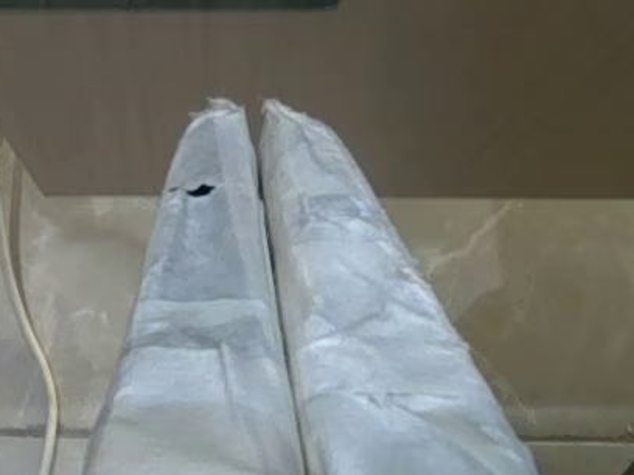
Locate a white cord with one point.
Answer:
(41, 360)

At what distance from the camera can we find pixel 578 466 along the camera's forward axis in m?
0.569

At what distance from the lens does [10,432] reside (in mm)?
537

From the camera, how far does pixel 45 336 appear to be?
1.802 ft

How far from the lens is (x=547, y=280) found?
1.935 feet

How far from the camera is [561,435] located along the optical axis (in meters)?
0.574

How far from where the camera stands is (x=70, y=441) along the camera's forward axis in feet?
1.773
